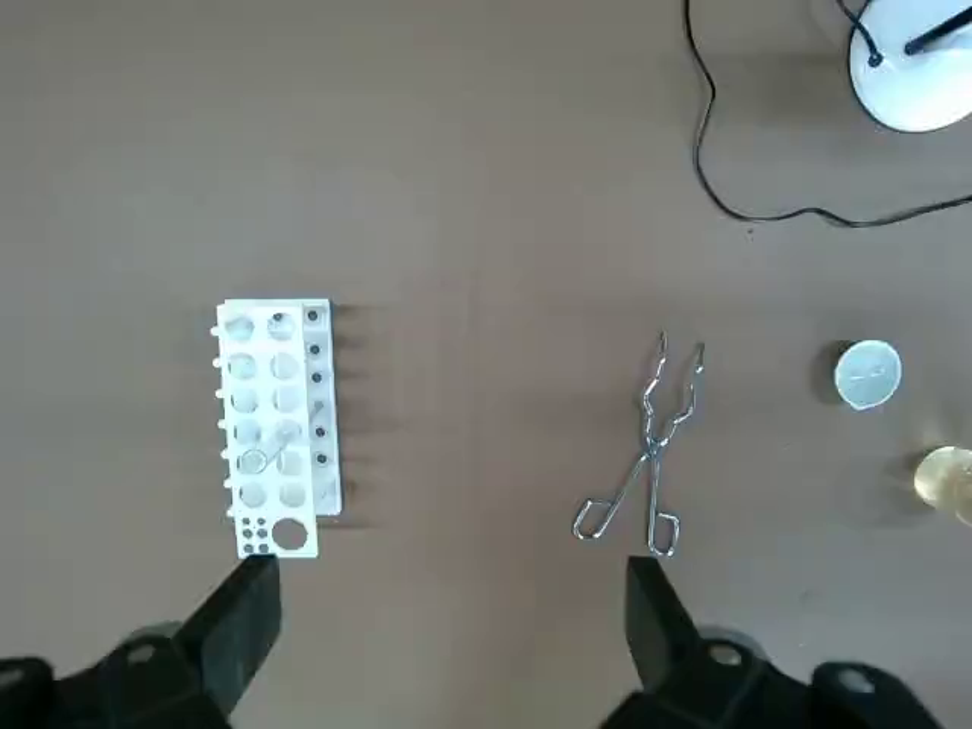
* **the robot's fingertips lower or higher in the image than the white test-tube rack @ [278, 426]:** lower
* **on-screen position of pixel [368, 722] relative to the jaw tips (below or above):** below
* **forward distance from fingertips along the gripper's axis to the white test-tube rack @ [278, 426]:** 33 centimeters
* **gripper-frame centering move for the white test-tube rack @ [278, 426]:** 17 centimeters to the left, then 4 centimeters down
